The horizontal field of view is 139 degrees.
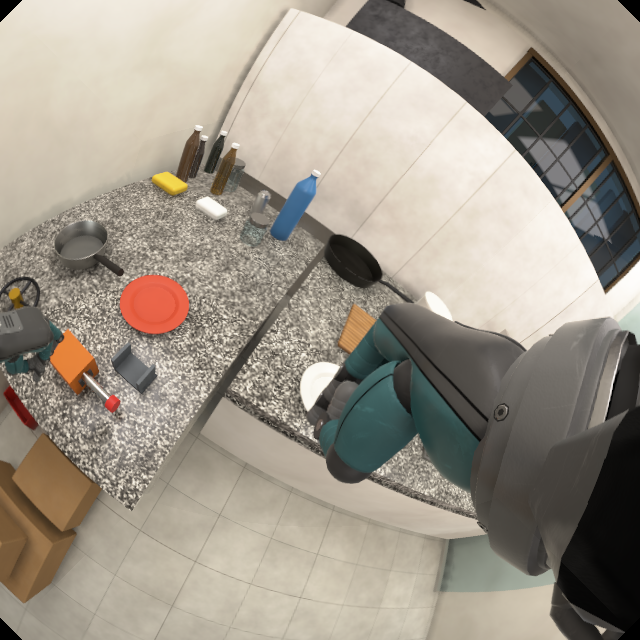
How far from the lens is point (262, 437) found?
0.890 metres

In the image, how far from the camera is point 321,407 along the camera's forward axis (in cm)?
16.6

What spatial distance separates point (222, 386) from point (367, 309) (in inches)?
37.55

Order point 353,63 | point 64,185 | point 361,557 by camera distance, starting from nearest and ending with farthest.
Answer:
1. point 64,185
2. point 353,63
3. point 361,557

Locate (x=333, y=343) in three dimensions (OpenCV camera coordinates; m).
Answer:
(0.043, 0.075, 0.834)

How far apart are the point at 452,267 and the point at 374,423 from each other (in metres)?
1.349

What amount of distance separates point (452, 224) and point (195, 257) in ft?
3.668

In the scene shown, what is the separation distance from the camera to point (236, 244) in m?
0.940

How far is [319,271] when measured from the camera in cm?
103.1

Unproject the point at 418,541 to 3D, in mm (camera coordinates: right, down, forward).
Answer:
(733, 1648, 1373)

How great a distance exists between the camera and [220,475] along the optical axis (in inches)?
44.22

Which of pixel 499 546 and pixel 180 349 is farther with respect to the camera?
pixel 180 349

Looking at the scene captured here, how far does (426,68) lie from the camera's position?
796mm

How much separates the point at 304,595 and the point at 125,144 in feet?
7.560

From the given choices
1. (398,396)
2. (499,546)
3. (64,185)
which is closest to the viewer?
(499,546)

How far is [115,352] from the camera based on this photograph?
19.26 inches

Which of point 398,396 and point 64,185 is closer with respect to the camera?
point 398,396

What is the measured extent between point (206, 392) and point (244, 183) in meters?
1.647

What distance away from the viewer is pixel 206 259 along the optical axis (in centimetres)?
81.5

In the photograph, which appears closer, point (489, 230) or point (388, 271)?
point (489, 230)

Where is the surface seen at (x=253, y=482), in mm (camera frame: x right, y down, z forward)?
(-354, 866, 1189)

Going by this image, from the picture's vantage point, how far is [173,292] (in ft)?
2.178

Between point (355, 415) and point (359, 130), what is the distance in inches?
49.65
